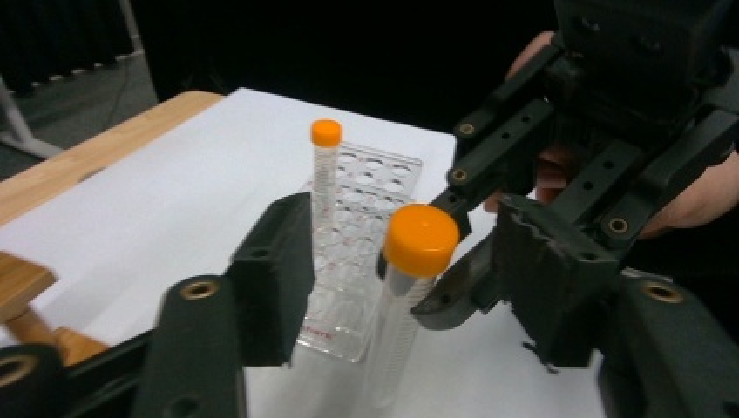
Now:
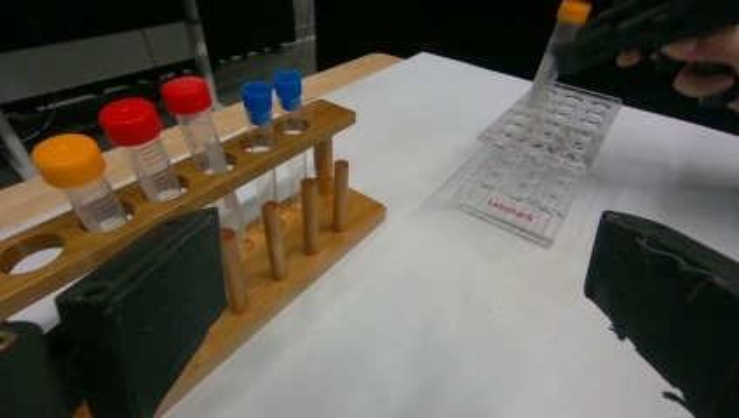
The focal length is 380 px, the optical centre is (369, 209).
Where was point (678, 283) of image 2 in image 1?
on the gripper
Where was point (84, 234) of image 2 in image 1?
out of view
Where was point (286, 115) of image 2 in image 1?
out of view
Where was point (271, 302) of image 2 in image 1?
out of view
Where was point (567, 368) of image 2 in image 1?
out of view
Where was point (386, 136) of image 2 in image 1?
[176, 225]
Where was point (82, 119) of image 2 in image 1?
out of view
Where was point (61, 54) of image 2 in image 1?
out of view
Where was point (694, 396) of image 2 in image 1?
on the gripper
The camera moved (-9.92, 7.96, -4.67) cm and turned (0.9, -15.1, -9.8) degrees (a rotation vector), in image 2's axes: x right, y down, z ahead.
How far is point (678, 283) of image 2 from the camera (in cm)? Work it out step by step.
In image 1: it moves with the camera, so can't triangulate
Depth by eye ≈ 6.5 cm
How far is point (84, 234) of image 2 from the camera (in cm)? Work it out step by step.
In image 1: out of view, so can't triangulate
Depth by eye ≈ 16.5 cm
